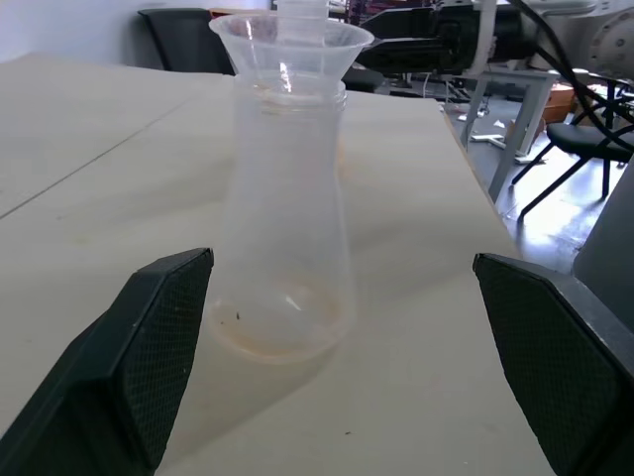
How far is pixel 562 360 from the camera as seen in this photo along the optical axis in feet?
0.22

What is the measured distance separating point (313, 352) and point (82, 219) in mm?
204

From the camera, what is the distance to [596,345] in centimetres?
6.1

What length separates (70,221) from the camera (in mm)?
279

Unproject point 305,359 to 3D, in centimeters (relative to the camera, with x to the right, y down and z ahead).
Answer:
(-0.5, 5.9, 19.1)

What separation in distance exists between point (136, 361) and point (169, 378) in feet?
0.04

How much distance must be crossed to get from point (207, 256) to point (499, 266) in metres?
0.07

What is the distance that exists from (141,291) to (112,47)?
1.02 meters

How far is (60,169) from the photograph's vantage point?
34.6 centimetres

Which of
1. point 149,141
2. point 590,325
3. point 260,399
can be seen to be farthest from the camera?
point 149,141

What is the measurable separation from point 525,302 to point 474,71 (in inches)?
11.60

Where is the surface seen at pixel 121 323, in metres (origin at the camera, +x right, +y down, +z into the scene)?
(-0.031, 0.014, 0.063)

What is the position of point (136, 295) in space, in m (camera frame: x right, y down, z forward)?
(-0.032, 0.010, 0.069)

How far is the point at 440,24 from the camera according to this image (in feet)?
1.00

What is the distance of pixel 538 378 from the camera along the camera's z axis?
0.239 ft

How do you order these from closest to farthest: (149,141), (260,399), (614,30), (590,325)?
(590,325) → (260,399) → (614,30) → (149,141)

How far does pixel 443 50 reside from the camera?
0.31 metres

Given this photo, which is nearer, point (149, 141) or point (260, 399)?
point (260, 399)

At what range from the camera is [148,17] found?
0.96 m

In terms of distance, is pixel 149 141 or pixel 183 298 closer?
pixel 183 298

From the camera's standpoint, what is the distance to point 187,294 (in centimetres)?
8.2

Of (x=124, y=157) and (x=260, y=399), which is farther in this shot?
(x=124, y=157)

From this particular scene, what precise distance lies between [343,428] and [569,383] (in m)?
0.12
